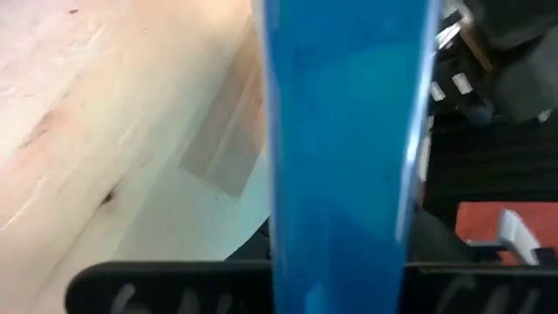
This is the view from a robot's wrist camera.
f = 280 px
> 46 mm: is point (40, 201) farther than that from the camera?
yes
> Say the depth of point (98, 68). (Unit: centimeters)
10.9 cm
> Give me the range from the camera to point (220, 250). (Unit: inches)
5.2 in
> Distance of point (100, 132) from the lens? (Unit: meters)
0.108 m
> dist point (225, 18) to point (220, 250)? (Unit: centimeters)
11.6 cm
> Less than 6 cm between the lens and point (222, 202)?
no
